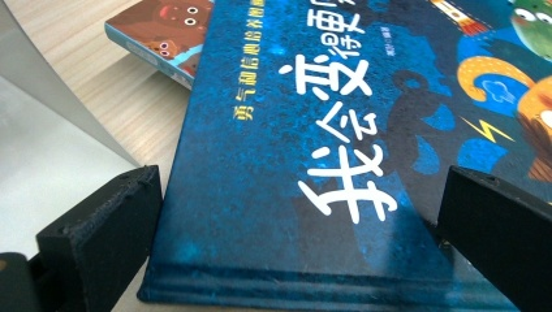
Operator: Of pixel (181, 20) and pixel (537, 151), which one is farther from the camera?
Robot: pixel (181, 20)
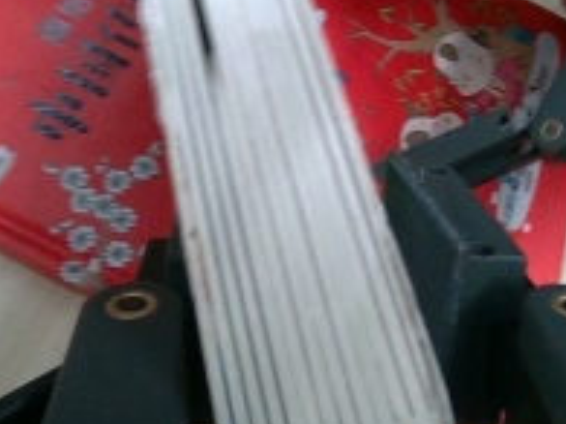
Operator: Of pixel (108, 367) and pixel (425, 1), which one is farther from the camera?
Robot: pixel (425, 1)
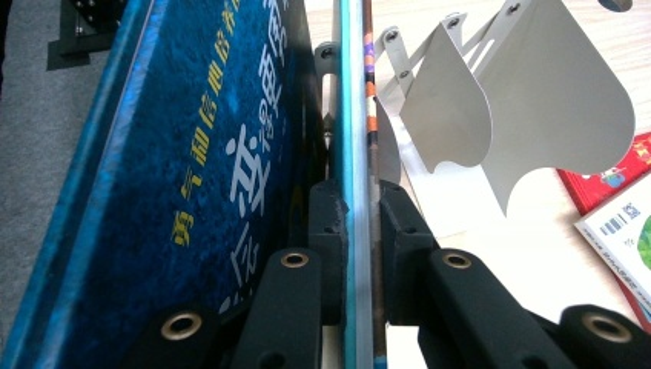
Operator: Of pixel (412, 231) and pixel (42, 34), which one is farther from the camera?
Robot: pixel (42, 34)
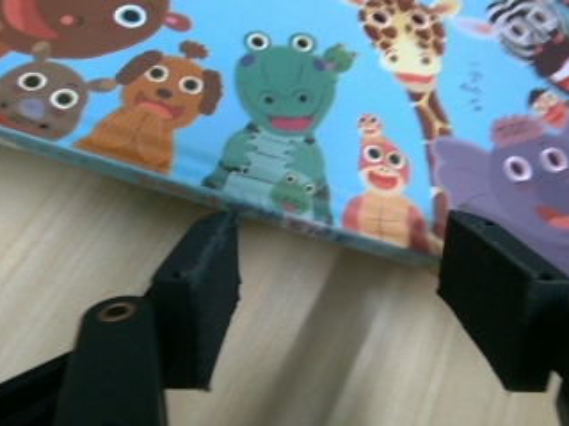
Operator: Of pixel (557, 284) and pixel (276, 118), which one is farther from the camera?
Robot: pixel (276, 118)
